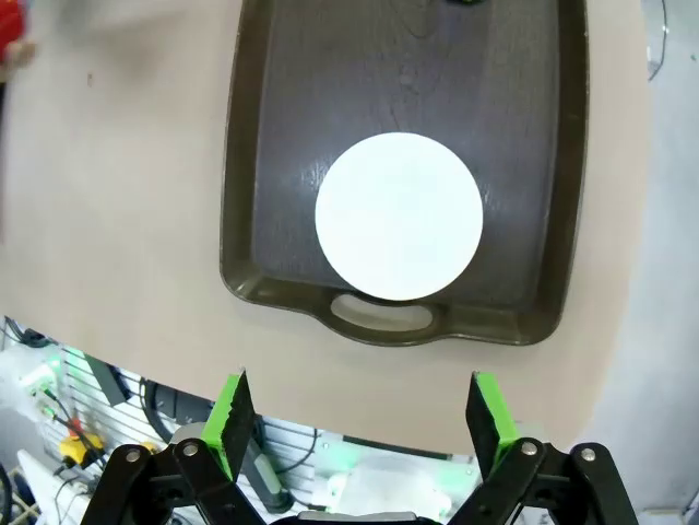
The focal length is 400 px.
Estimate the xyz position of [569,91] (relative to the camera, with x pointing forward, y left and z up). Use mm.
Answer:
(256, -168, 140)

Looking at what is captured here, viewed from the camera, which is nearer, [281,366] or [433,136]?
[433,136]

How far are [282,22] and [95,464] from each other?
3.039 ft

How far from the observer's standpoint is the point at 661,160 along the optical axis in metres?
0.977

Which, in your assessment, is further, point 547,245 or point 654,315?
point 654,315

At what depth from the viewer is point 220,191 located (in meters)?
0.351

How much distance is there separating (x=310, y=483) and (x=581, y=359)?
0.472 m

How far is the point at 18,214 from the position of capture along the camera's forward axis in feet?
1.436

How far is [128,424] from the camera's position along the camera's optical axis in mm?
661

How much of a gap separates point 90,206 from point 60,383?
0.542 metres

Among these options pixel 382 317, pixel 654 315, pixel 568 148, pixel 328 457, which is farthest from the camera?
pixel 654 315

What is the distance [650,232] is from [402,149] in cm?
121.6

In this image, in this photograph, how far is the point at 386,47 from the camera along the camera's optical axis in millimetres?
287

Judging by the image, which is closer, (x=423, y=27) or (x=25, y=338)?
(x=423, y=27)

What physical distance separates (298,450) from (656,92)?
4.672 feet

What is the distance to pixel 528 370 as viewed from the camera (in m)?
0.319

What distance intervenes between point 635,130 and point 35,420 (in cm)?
111.8

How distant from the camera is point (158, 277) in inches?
15.24

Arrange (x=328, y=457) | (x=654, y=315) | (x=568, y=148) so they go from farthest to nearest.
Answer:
(x=654, y=315) → (x=328, y=457) → (x=568, y=148)

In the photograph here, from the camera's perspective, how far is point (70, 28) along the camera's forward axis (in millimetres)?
357

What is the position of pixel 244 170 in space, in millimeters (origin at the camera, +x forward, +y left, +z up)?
(328, 96, 88)

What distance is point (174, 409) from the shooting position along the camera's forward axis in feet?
1.962

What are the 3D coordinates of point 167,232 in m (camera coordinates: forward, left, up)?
(0.374, 0.191, 0.040)
